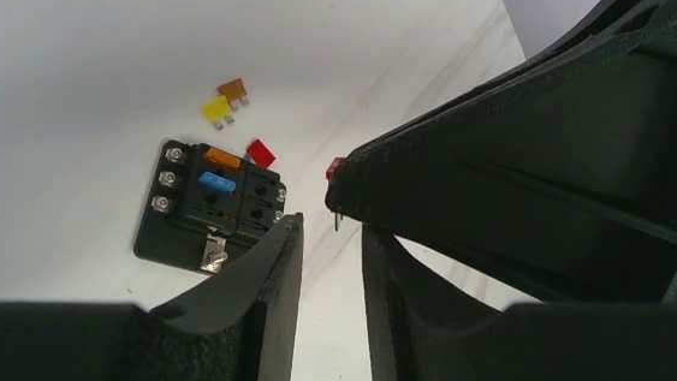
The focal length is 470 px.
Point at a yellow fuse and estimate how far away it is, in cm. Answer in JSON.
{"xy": [218, 108], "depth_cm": 30.4}
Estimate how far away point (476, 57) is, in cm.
54.9
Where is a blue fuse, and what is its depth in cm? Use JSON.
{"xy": [209, 179], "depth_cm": 25.7}
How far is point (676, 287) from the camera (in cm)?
9.5
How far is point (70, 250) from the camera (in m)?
0.229
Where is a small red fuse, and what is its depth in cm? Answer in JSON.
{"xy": [257, 150], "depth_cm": 31.4}
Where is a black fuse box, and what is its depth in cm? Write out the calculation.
Location: (213, 203)
Endpoints: (197, 271), (229, 153)
Size in the image = sqrt((229 - 197)^2 + (271 - 153)^2) = 122 px
True size: about 6.8 cm
Depth = focal length * true size / size in the image = 470 * 6.8 / 122 = 26.2 cm
